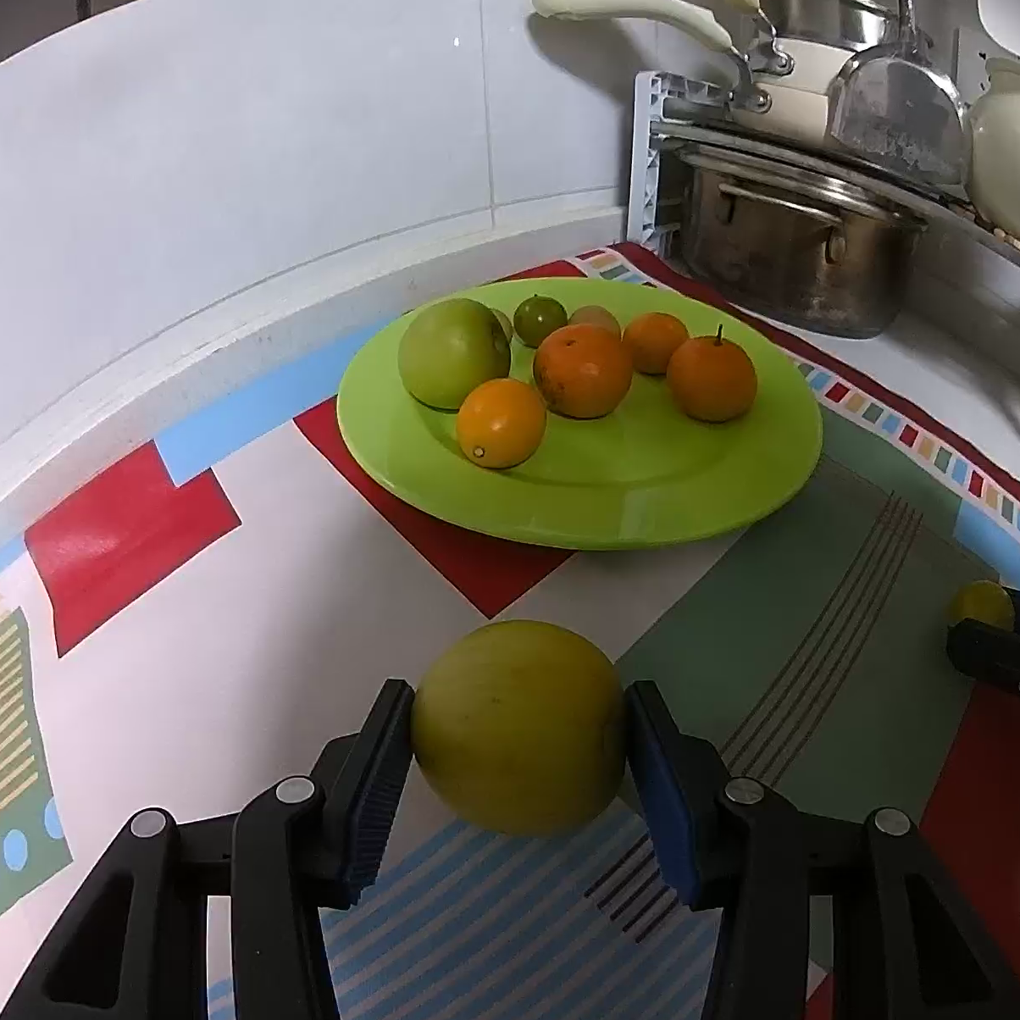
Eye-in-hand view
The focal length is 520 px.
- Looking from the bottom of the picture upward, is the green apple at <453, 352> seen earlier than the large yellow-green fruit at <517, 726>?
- No
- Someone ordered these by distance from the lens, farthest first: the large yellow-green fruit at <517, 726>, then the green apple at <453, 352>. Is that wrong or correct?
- Wrong
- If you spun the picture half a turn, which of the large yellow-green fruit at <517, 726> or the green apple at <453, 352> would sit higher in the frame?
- The large yellow-green fruit
